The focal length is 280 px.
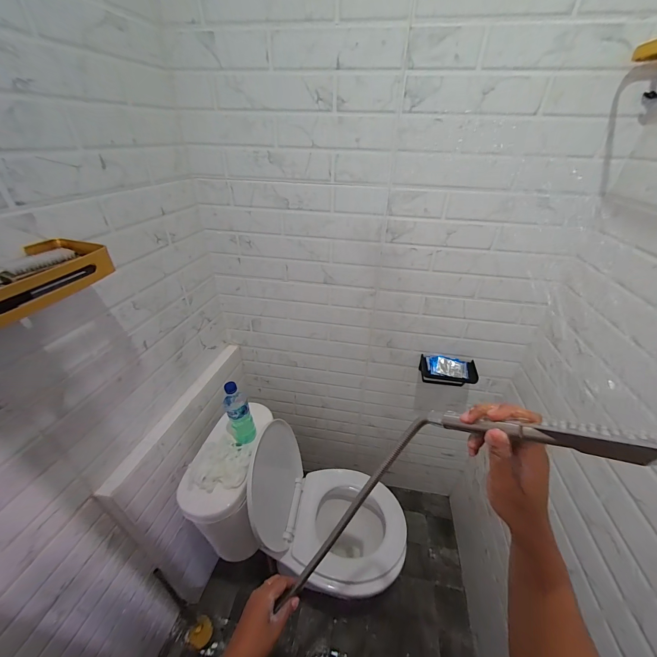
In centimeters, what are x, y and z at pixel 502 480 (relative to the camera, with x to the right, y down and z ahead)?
(17.1, 14.9, 28.0)

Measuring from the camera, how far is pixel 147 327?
2.487 feet

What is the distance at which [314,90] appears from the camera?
667mm

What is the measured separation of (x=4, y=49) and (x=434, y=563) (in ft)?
6.55

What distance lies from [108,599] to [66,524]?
33.1cm

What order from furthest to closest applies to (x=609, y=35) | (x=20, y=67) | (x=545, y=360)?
(x=545, y=360) → (x=609, y=35) → (x=20, y=67)

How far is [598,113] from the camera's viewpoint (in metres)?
0.60

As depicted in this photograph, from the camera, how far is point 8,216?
44.9 cm

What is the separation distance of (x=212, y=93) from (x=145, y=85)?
143mm

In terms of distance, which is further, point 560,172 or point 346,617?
point 346,617

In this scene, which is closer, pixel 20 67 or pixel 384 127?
pixel 20 67

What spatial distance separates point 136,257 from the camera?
69.5 cm

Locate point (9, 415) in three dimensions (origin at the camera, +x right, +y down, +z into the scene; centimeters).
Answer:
(-55.4, 15.1, 49.5)

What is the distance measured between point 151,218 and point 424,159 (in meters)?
0.70

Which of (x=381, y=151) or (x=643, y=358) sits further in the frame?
(x=381, y=151)

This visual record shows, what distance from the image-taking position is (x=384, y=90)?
2.112 ft

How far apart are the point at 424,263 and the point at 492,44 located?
18.50 inches

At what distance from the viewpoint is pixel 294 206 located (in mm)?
818

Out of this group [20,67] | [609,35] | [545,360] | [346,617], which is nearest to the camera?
[20,67]

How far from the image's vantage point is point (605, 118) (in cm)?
60.6

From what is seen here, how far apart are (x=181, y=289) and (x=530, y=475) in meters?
0.90

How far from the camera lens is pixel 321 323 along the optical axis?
3.418ft

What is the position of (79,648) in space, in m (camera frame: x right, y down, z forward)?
(-0.614, 0.791, 0.703)
